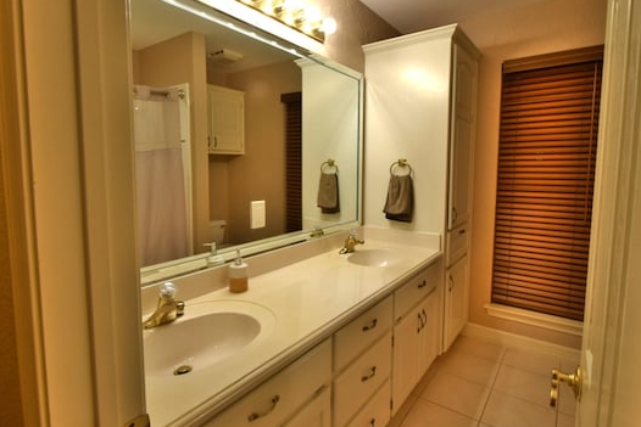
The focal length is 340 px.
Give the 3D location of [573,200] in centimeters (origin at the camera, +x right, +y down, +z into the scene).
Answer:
(162, -9, 220)

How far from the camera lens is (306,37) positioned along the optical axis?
172 centimetres

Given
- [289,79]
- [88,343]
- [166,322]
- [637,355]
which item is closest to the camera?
[637,355]

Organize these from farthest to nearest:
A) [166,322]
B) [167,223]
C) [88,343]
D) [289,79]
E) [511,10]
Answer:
1. [511,10]
2. [289,79]
3. [167,223]
4. [166,322]
5. [88,343]

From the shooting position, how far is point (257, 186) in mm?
1695

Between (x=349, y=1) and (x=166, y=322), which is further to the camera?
(x=349, y=1)

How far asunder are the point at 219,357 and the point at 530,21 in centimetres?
265

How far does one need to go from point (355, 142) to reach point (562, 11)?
1.53 meters

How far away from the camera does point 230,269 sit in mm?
1383

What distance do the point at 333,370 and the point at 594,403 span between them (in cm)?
76

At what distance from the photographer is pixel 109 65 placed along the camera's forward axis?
40 centimetres

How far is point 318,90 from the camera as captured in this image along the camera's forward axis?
1971mm

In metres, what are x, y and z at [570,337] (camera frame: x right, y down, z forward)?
(1.65, 0.81, 2.31)

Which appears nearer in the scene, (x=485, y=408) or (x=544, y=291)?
(x=485, y=408)

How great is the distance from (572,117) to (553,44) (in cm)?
49

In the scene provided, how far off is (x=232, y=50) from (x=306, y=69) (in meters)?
0.51

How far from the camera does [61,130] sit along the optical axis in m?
0.37

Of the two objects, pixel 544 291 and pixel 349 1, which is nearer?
pixel 349 1

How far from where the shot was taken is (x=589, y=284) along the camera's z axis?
2.70 ft

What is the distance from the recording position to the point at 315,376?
110 cm

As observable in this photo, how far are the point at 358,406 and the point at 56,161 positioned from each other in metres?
1.37

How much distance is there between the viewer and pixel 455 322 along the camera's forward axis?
7.75ft

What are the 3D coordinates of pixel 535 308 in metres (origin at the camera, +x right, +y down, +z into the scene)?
(1.49, 0.65, 2.42)
